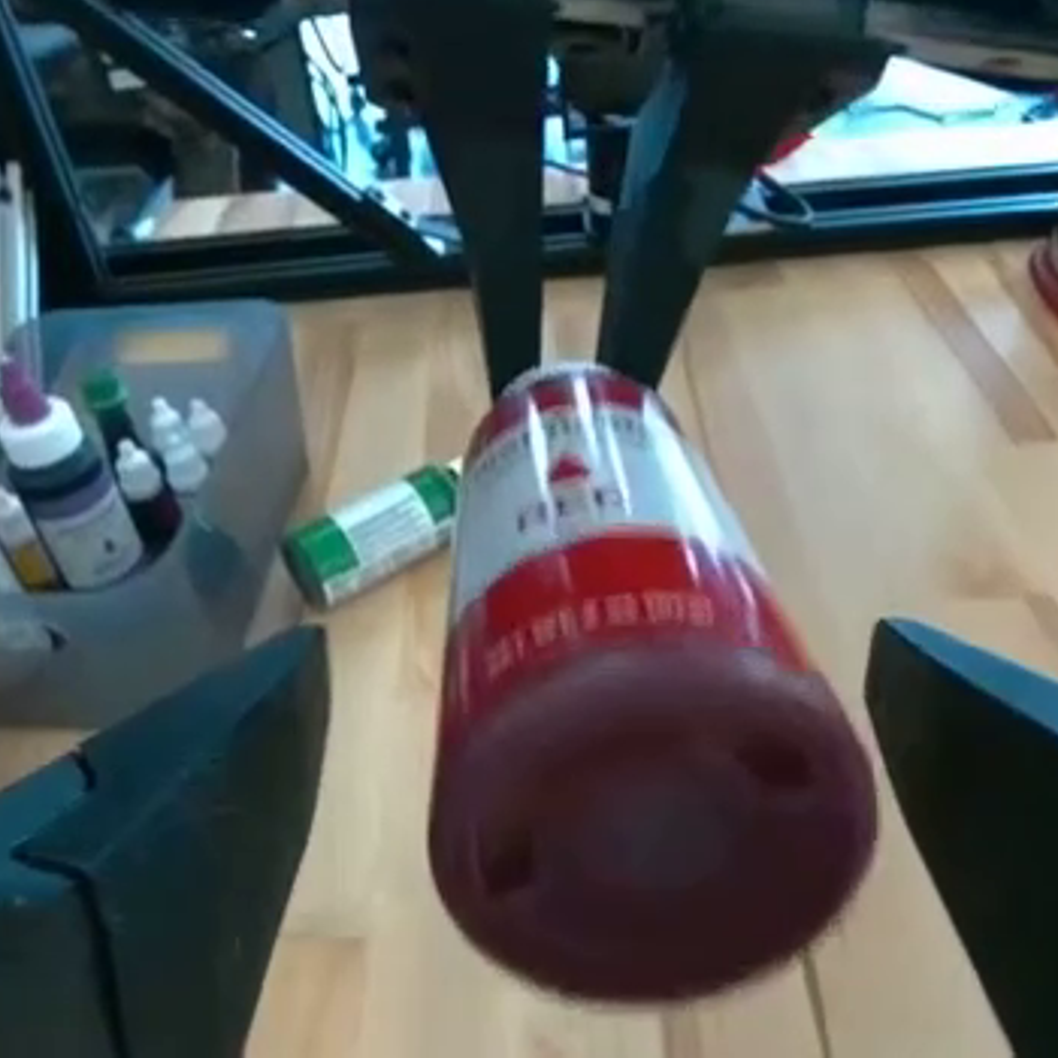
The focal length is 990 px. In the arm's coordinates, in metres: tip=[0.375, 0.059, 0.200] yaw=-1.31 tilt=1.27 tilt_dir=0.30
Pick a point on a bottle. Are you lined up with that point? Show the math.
Bottle: pixel (609, 696)
Where the gripper would land, going straight down: below the image
Offset right in the image ≈ -0.001 m
Offset up in the image ≈ -0.027 m, after correcting for the viewing angle (in raw pixels, the point is above the landing spot)
Image right, in the arm's axes = (cos(yaw), sin(yaw)) = (cos(-1.31), sin(-1.31)) = (0.258, -0.966)
Image up, in the arm's axes = (-sin(yaw), cos(yaw)) = (0.966, 0.258)
Move = offset right * image right + offset up * image up = -0.001 * (0.258, -0.966) + (-0.027) * (0.966, 0.258) = (-0.026, -0.006) m
Goal = tip + move = (0.375, 0.059) + (-0.026, -0.006) = (0.349, 0.053) m
Distance to move = sqrt((-0.026)^2 + (-0.006)^2) = 0.027 m
Lined up (within 0.02 m)? 0.027 >= 0.02, so no
